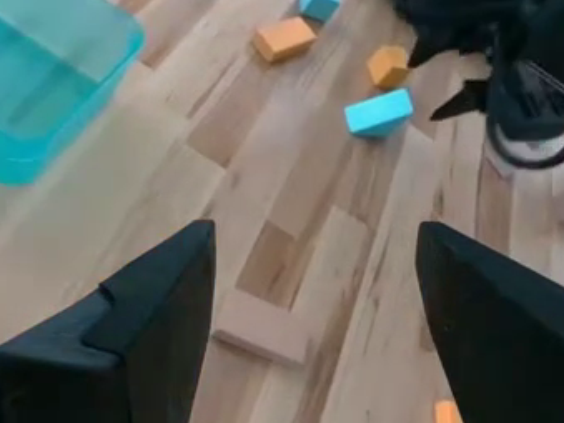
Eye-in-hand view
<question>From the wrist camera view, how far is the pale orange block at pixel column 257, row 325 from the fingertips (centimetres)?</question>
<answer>25.3 centimetres.</answer>
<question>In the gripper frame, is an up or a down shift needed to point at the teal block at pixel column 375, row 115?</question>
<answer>Down.</answer>
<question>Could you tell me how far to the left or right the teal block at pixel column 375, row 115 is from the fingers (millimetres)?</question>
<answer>78 millimetres to the right.</answer>
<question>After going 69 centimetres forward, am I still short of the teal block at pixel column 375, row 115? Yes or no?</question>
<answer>No.</answer>
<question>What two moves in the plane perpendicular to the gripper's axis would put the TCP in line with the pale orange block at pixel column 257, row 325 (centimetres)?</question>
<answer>2.3 centimetres to the left / 16.5 centimetres down.</answer>
